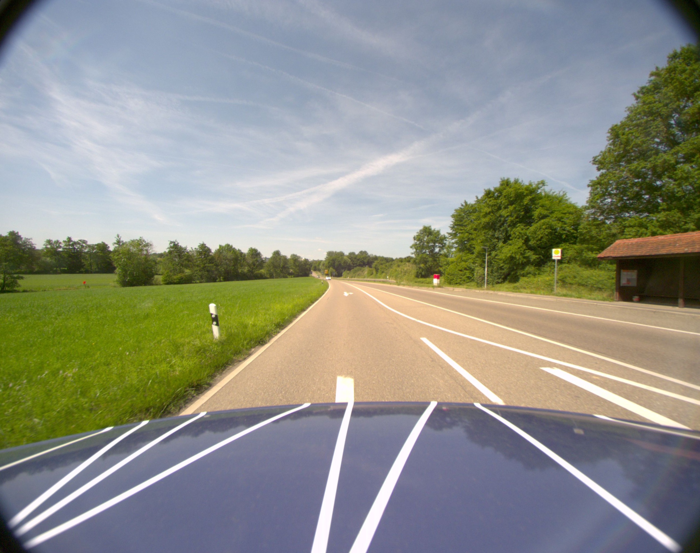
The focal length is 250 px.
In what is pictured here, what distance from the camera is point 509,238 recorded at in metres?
26.9

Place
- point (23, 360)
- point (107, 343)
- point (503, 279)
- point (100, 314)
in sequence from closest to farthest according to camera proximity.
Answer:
point (23, 360) < point (107, 343) < point (100, 314) < point (503, 279)

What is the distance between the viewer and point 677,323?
7.69 m

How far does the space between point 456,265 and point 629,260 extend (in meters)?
19.5

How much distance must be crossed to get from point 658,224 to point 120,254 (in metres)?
90.4

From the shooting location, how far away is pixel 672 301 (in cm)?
1143

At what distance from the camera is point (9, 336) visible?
657cm

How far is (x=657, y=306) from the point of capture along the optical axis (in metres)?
11.6

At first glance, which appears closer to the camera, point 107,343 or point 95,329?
point 107,343

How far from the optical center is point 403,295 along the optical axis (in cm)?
1952

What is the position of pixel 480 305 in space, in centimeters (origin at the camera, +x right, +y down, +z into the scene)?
(655, 135, 1249)

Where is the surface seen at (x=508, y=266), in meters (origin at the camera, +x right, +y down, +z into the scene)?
(13.80, -1.10, 21.66)

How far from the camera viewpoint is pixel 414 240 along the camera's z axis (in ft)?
131

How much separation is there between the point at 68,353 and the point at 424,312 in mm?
10529

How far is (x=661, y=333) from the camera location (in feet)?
20.7

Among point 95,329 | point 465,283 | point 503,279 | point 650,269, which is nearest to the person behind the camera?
point 95,329

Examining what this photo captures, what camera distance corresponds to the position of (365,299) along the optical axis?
17.5 metres

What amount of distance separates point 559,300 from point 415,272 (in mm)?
26946

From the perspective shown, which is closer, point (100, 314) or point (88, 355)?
point (88, 355)

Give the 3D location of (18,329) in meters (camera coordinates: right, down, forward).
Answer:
(-10.10, 1.52, 7.46)

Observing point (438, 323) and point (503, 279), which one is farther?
point (503, 279)

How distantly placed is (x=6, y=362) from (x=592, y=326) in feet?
45.5

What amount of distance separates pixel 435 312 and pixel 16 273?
250 feet
